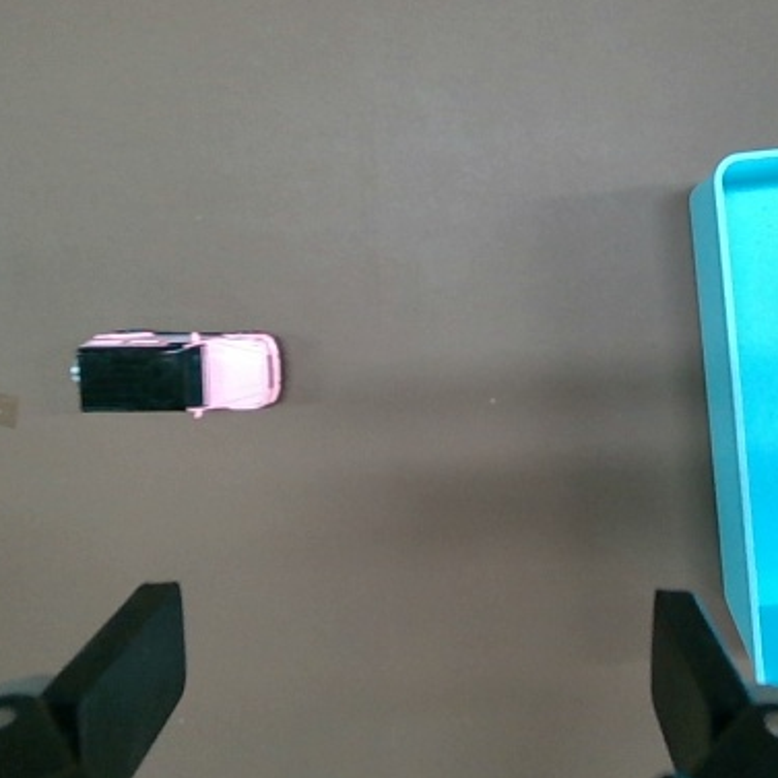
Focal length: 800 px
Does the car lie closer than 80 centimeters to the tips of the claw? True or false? True.
